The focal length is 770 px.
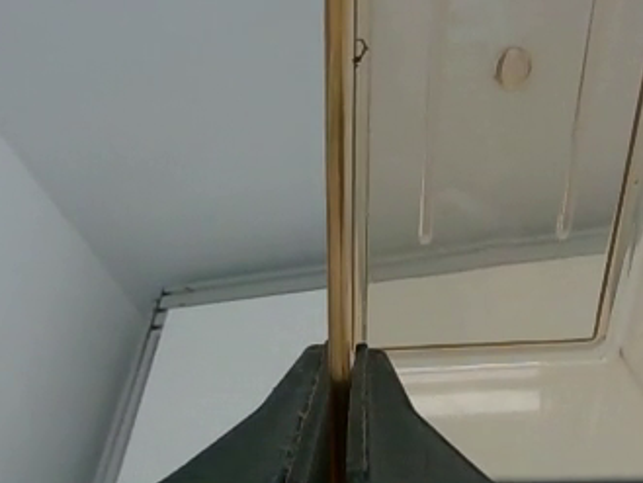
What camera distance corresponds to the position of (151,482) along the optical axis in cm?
86.2

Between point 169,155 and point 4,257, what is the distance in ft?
0.744

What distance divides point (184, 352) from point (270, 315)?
0.118 meters

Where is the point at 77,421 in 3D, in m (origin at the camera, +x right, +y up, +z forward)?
(-0.319, -0.237, 1.025)

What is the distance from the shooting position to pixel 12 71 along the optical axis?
0.866 metres

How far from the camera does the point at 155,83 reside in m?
0.857

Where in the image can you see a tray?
(530, 87)

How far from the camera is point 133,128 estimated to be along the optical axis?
35.70 inches

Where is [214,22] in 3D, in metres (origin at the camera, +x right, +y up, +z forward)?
(-0.108, 0.223, 0.796)

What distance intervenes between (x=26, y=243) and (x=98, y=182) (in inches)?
4.47

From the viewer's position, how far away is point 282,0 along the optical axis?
2.520ft

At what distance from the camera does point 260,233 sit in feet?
3.312

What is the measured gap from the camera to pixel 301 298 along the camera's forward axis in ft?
3.230

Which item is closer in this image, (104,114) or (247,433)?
(247,433)

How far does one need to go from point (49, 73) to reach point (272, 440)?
2.780 ft

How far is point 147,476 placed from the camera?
0.909m
